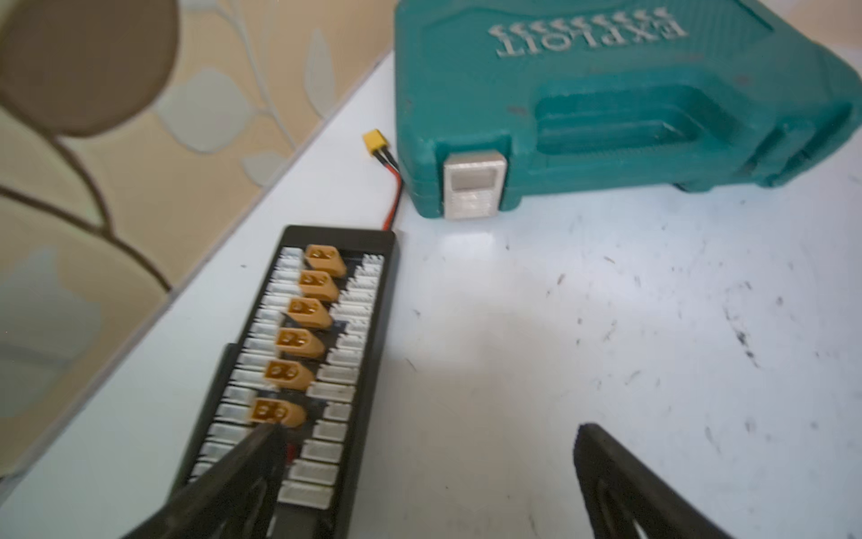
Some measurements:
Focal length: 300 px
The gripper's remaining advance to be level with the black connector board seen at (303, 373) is three centimetres.
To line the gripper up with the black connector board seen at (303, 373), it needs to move five centimetres to the left.
